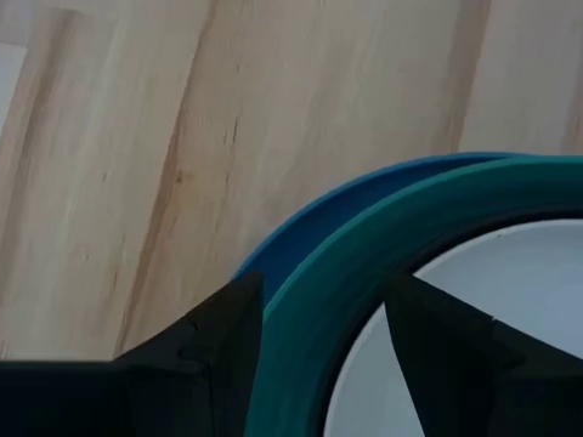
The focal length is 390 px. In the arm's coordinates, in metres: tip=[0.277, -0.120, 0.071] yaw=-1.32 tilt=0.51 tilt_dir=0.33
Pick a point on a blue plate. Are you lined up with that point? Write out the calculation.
Blue plate: at (309, 226)
Where the gripper would land: (326, 289)
Offset right in the image ~ -0.007 m
Offset up in the image ~ 0.026 m
Image right, in the arm's axes = (cos(yaw), sin(yaw)) = (cos(-1.32), sin(-1.32)) = (0.248, -0.969)
Image up, in the arm's axes = (-sin(yaw), cos(yaw)) = (0.969, 0.248)
Move = offset right * image right + offset up * image up = -0.007 * (0.248, -0.969) + 0.026 * (0.969, 0.248) = (0.023, 0.013) m
New position = tip + move = (0.277, -0.120) + (0.023, 0.013) = (0.300, -0.107) m
Distance to move = sqrt(0.023**2 + 0.013**2) = 0.026 m
Lined up (within 0.02 m)? 0.026 >= 0.02, so no
